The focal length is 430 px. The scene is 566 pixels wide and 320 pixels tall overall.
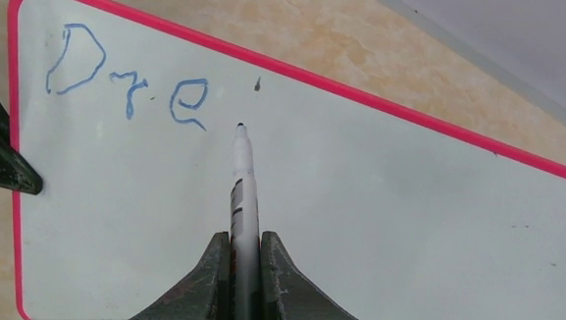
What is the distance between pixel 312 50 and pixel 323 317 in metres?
0.471

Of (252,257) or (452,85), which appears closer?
(252,257)

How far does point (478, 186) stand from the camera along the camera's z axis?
0.244 m

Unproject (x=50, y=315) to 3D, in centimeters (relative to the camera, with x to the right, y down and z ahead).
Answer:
(-19.8, 13.2, 34.2)

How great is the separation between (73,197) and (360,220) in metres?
0.193

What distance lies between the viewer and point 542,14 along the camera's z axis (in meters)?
0.465

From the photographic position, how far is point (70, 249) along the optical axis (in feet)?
0.998

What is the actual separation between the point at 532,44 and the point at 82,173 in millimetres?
497

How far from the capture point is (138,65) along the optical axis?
23.6 centimetres

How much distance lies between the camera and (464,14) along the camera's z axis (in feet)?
1.728

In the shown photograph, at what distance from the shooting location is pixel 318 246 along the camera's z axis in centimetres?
27.5

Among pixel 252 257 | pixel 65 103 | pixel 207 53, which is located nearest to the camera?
pixel 252 257

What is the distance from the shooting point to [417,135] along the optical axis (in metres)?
0.235

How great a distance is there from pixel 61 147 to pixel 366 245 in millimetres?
205

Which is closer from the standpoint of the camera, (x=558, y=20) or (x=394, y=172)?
(x=394, y=172)

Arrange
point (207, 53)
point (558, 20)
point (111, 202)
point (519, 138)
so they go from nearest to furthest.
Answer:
1. point (207, 53)
2. point (111, 202)
3. point (558, 20)
4. point (519, 138)

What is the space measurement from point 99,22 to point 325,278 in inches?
8.23

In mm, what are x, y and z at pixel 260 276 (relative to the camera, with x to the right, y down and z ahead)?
(-6, 28, 100)

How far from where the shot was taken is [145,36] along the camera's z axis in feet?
0.749

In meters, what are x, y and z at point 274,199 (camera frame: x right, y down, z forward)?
(-0.006, 0.025, 0.263)

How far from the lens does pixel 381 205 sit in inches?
10.07

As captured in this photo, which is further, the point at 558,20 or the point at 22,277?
the point at 558,20

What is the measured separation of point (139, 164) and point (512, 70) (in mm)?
472
